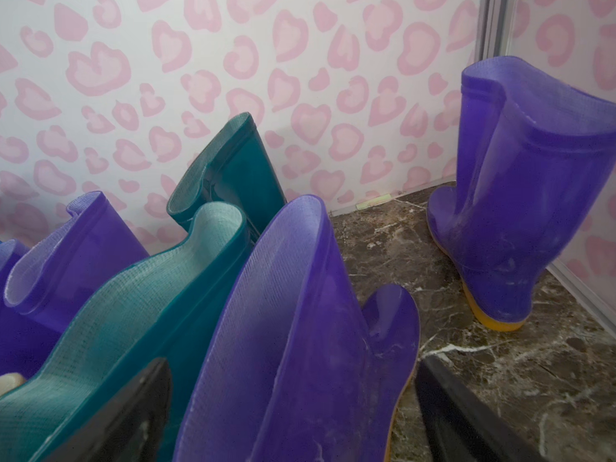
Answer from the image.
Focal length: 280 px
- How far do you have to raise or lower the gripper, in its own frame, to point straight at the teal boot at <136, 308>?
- down: 3 cm
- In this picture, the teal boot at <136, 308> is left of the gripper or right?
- left
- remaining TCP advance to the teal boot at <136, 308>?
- 6 cm
